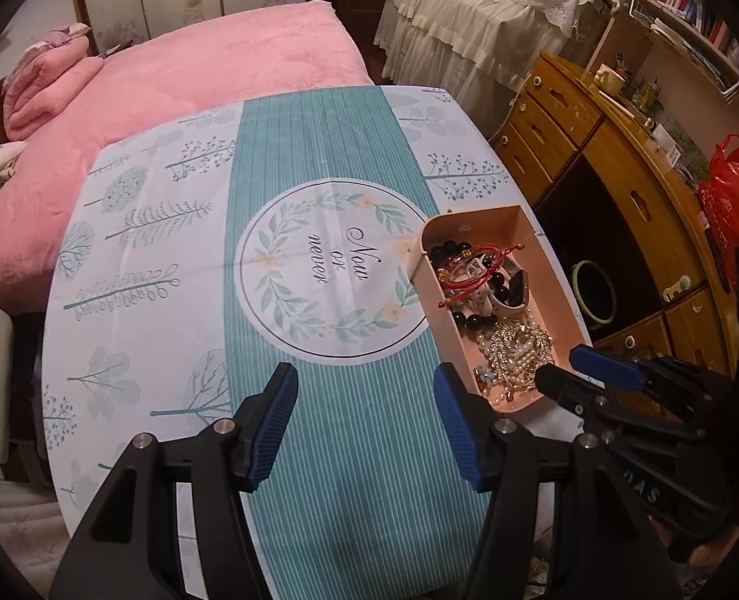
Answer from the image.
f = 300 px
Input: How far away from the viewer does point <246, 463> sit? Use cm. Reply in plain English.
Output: That's 6.8 cm.
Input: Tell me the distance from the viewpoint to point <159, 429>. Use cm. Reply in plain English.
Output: It's roughly 19.4 cm from the lens.
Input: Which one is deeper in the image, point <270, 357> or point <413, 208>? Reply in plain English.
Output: I'd go with point <413, 208>.
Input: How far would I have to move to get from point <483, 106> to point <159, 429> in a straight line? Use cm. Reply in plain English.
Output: The distance is about 131.5 cm.
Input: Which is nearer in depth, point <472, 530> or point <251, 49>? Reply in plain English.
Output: It looks like point <472, 530> is nearer.
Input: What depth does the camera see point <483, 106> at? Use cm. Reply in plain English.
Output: Maybe 93.5 cm.
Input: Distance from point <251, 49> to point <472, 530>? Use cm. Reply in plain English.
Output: It comes to 130.5 cm.
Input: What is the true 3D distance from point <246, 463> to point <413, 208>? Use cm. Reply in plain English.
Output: About 29.3 cm, straight-line.
